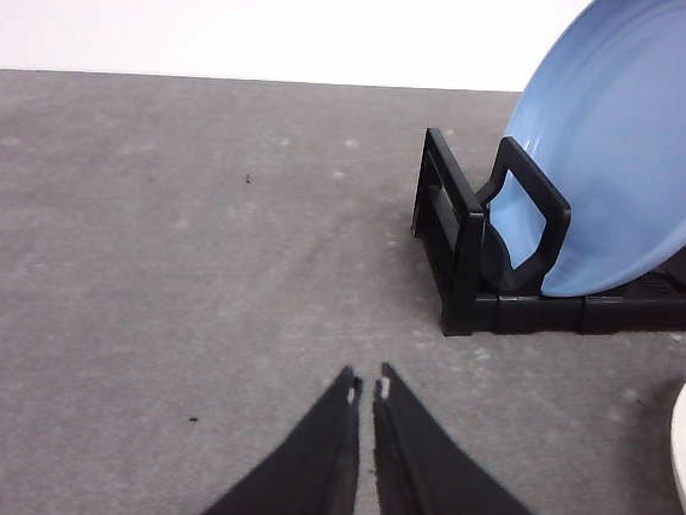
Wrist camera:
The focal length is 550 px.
black rack pixel = (473, 264)
blue plate pixel = (641, 132)
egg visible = False
